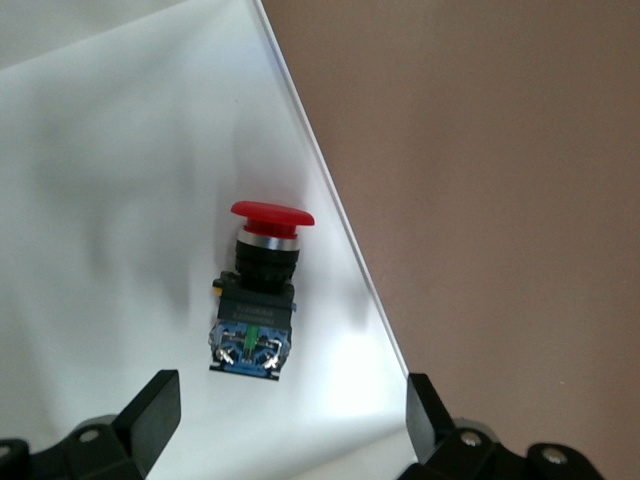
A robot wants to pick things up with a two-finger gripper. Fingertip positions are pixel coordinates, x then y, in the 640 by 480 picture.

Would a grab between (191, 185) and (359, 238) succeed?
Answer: Yes

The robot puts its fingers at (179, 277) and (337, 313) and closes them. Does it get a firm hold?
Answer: Yes

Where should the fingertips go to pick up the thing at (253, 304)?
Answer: [[199, 274], [321, 298]]

